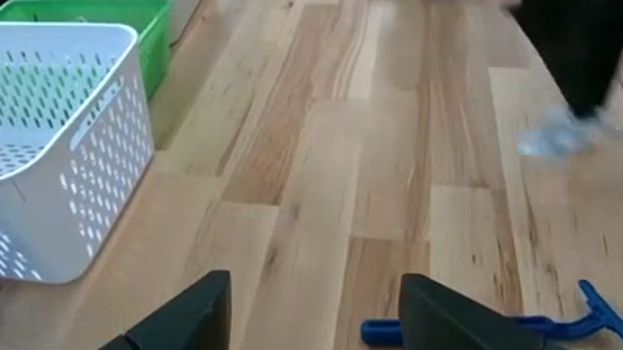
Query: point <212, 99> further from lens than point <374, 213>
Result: Yes.
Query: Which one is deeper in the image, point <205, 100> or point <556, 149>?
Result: point <205, 100>
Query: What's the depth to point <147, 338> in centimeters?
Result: 7.1
